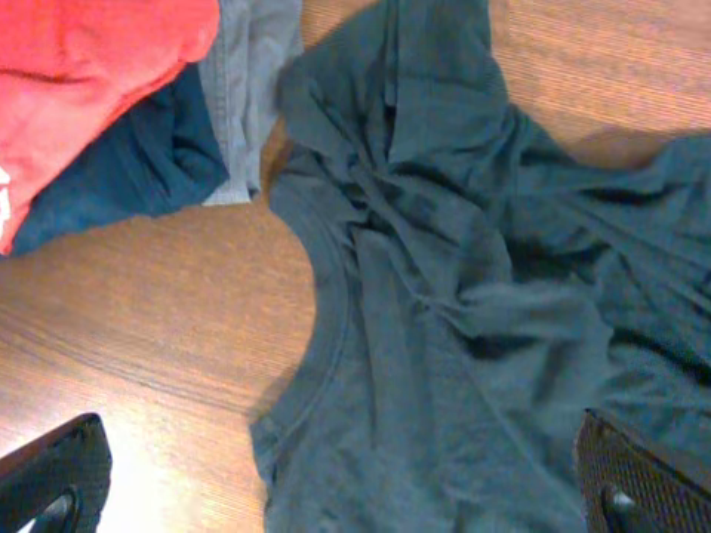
distance camera the surface at (228, 351)
I need it in cm. Answer: Approximately 35.5 centimeters.
distance camera the surface at (52, 104)
I need it in cm. Answer: Approximately 28.3 centimeters.
distance camera the surface at (153, 391)
I need it in cm. Answer: Approximately 35.9 centimeters.
distance camera the surface at (486, 376)
I need it in cm. Answer: Approximately 33.3 centimeters.
distance camera the surface at (421, 21)
I need it in cm. Answer: Approximately 33.3 centimeters.
distance camera the surface at (710, 375)
I need it in cm. Answer: Approximately 31.6 centimeters.
is the surface at (222, 436) further away than 23 centimeters from cam
Yes or no? Answer: Yes
How far would I have to move to get from the surface at (153, 391) to the surface at (710, 375) in a straight line (cm)? Answer: About 38.8 centimeters apart.
